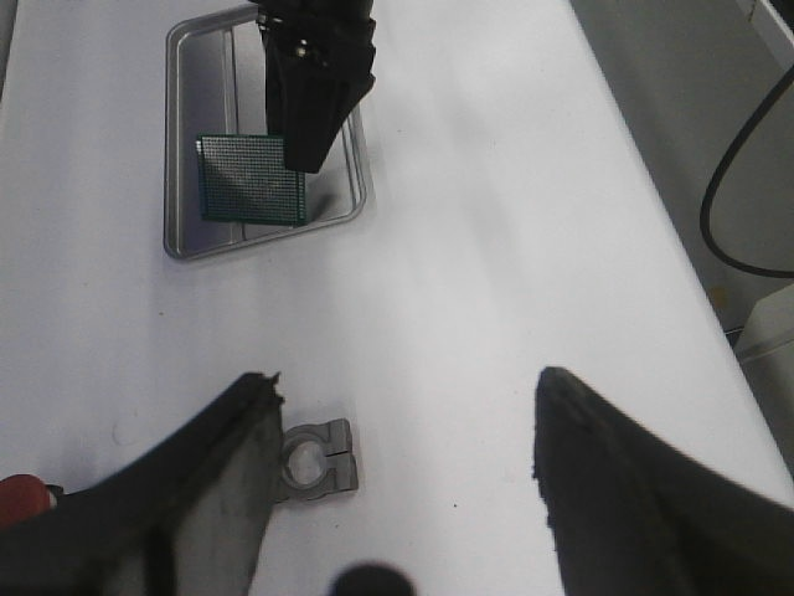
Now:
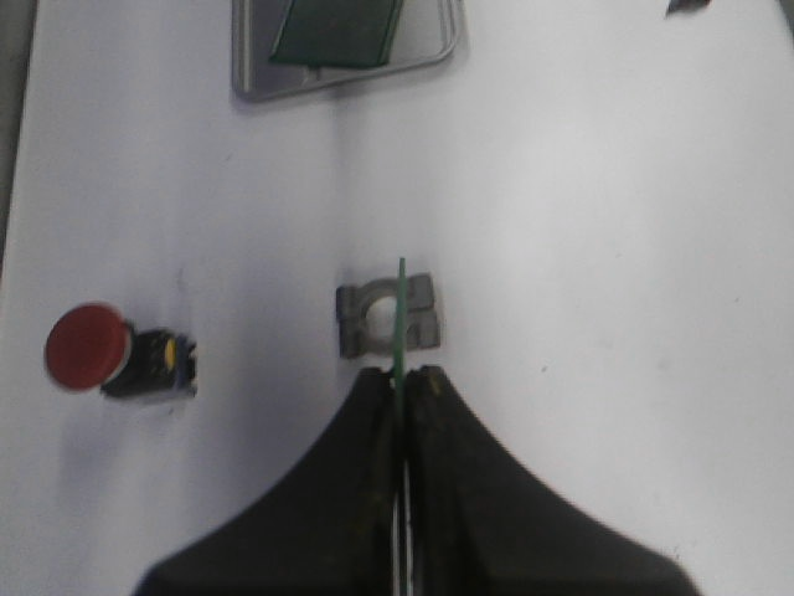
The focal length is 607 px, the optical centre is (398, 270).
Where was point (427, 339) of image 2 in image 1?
[344, 482]
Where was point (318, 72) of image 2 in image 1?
[243, 231]
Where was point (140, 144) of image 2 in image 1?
[79, 306]
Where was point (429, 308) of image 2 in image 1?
[346, 452]
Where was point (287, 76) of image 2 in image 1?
[215, 237]
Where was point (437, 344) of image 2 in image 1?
[355, 487]
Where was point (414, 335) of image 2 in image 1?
[333, 479]
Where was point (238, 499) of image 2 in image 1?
out of view
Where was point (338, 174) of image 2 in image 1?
[262, 326]
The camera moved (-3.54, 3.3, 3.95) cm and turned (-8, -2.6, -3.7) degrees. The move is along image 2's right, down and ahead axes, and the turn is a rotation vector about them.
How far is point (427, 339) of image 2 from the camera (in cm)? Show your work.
In image 1: (344, 482)
Lens distortion: small
With the camera's turn undone = (344, 482) rotated by (8, 2.6, 3.7) degrees = (363, 387)
Disparity in x = 363 - 427 = -64 px
Pixels from centre = 363 - 398 = -35 px
Depth = (focal length · move right - pixels from centre · move ahead) / disparity = (607 · (-3.54) - (-35) · 3.95) / (-64) = (-2148.78 - (-138.25)) / (-64) = -2010.53 / (-64) = 31.4 cm
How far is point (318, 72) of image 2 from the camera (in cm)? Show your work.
In image 1: (243, 231)
Lens distortion: small
With the camera's turn undone = (243, 231) rotated by (8, 2.6, 3.7) degrees = (275, 136)
Disparity in y = 136 - 72 = 64 px
Pixels from centre = 136 - 270 = -134 px
Depth = (focal length · move down - pixels from centre · move ahead) / disparity = (607 · 3.3 - (-134) · 3.95) / 64 = (2003.1 - (-529.3)) / 64 = 2532.4 / 64 = 39.6 cm
